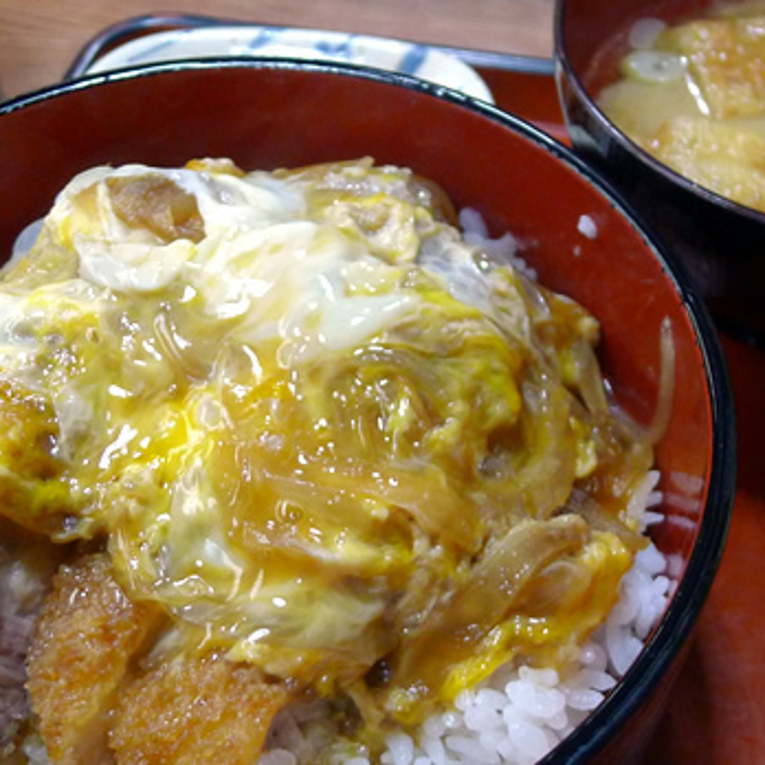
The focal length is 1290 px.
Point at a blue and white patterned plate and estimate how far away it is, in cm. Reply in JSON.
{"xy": [297, 47], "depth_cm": 29.2}
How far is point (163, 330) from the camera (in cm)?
19.2
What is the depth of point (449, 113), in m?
0.23
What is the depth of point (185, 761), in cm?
17.1
